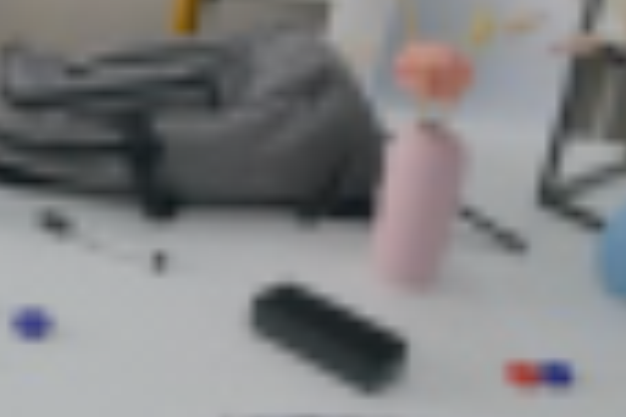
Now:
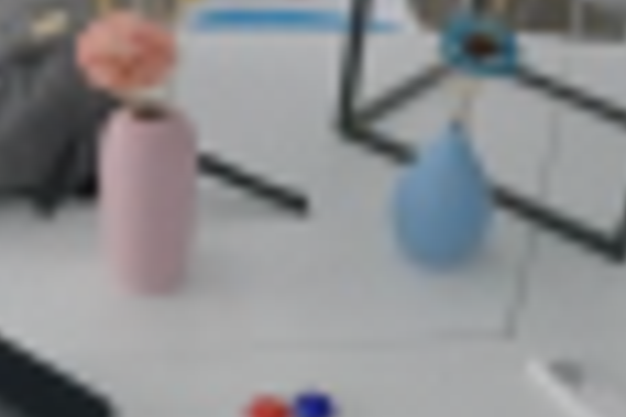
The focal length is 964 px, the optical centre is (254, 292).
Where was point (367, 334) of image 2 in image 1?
[587, 335]
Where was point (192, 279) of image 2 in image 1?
[440, 283]
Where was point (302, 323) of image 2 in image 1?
[534, 322]
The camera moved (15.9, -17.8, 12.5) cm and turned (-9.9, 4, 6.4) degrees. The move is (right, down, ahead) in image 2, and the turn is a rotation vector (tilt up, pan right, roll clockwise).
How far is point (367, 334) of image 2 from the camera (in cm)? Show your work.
In image 1: (587, 335)
Lens distortion: too large to triangulate
Estimated depth ~ 77.2 cm
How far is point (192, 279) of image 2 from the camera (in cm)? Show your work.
In image 1: (440, 283)
Lens distortion: small
Without the rotation = (440, 283) rotated by (9.9, -4, -6.4) degrees = (362, 99)
Disparity in y = 99 - 279 = -180 px
Pixels from centre = 99 - 292 = -193 px
Depth = (focal length * move down - pixels from centre * move ahead) / disparity = (964 * (-17.8) - (-193) * 12.5) / (-180) = (-17159.2 - (-2412.5)) / (-180) = -14746.7 / (-180) = 81.9 cm
